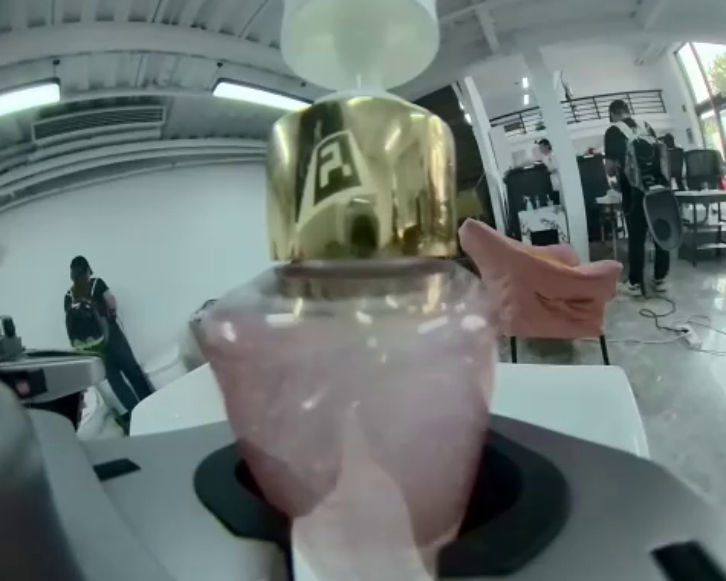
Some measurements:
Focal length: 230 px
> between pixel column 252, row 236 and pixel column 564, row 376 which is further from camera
Pixel column 252, row 236
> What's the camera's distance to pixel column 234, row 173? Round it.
Roughly 2.9 metres
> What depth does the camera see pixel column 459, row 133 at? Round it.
Roughly 3.1 metres
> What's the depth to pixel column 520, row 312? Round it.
Roughly 0.9 metres
